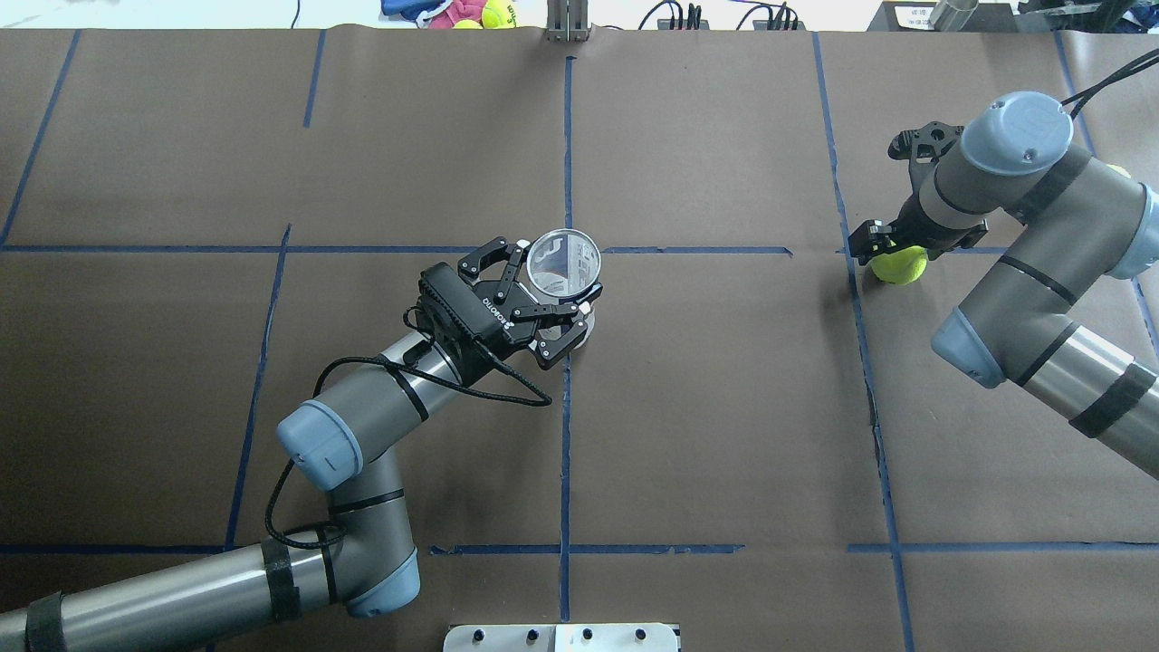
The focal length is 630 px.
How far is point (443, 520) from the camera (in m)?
0.77
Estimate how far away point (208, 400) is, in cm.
81.8
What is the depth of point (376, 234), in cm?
90.2
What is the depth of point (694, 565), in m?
0.75
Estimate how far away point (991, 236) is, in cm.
90.4
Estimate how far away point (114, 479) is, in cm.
77.8
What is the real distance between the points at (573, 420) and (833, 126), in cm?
60.8
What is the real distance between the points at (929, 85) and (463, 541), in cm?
97.3
